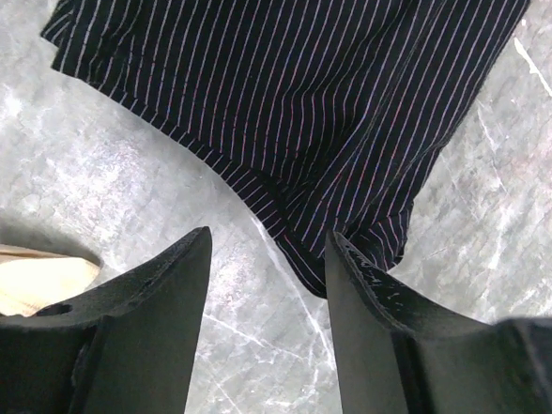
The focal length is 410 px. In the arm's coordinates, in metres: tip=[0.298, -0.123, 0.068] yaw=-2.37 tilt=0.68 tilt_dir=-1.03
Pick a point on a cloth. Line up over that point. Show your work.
Cloth: pixel (15, 278)
Spot straight below the gripper: (254, 206)
Offset right in the picture ~ -0.107 m
Offset up in the picture ~ -0.028 m
Picture right, in the arm's axes = (cos(yaw), sin(yaw)) = (cos(-2.37), sin(-2.37)) = (-0.717, -0.697)
Picture up, in the arm's axes = (-sin(yaw), cos(yaw)) = (0.697, -0.717)
Move = offset right * picture right + offset up * picture up = -0.107 * (-0.717, -0.697) + (-0.028) * (0.697, -0.717) = (0.057, 0.095) m
Target = tip + move = (0.298, -0.123) + (0.057, 0.095) = (0.355, -0.028) m
Length of the move = sqrt(0.057**2 + 0.095**2) = 0.111 m
Already lined up (within 0.02 m)? 0.111 >= 0.02, so no
